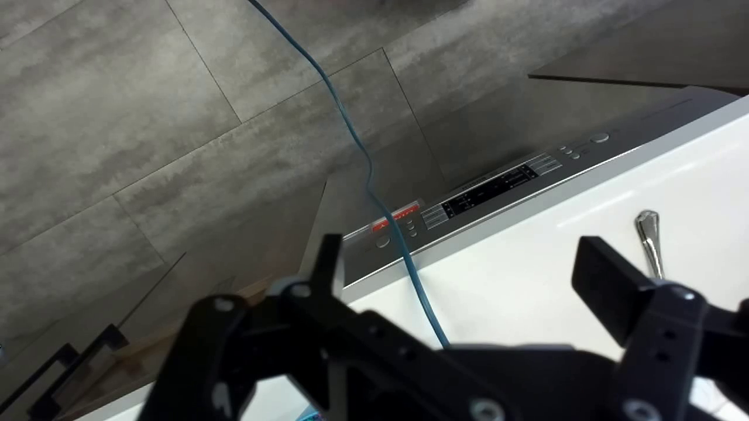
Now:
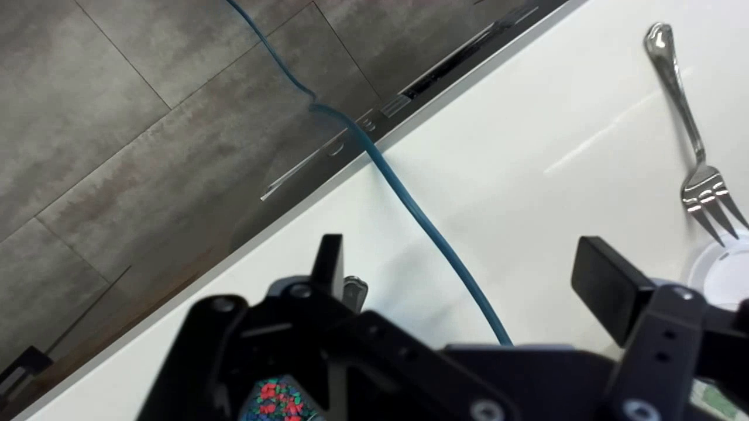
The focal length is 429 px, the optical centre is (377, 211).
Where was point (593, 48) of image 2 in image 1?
[593, 220]
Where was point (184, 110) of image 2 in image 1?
[252, 126]
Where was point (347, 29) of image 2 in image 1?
[407, 76]
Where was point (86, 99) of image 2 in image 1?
[172, 104]
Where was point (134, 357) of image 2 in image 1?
hidden
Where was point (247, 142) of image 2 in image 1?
[301, 161]
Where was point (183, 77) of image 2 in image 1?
[257, 97]
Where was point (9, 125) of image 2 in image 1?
[105, 116]
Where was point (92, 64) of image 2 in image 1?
[182, 75]
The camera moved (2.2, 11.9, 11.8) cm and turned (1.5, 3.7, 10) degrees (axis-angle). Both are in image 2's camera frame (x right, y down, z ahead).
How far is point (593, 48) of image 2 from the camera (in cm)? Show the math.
Same point in image 1: (593, 220)
Lens distortion: small
Without the rotation = (593, 220) rotated by (-1.5, -3.7, -10) degrees = (559, 197)
Shift in y = 197 − 48 = 149 px
Pixels from centre = 197 − 211 = -14 px
Depth = (focal length × move down − pixels from centre × move ahead) ÷ shift = (429 × 11.9 − (-14) × 11.8) ÷ 149 = (5105.1 − (-165.2)) ÷ 149 = 5270.3 ÷ 149 = 35.4 cm
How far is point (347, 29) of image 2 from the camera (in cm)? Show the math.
Same point in image 1: (407, 76)
Lens distortion: small
Without the rotation = (407, 76) rotated by (-1.5, -3.7, -10) degrees = (357, 88)
Shift in y = 88 − 29 = 59 px
Pixels from centre = 88 − 211 = -123 px
Depth = (focal length × move down − pixels from centre × move ahead) ÷ shift = (429 × 11.9 − (-123) × 11.8) ÷ 59 = (5105.1 − (-1451.4)) ÷ 59 = 6556.5 ÷ 59 = 111.1 cm
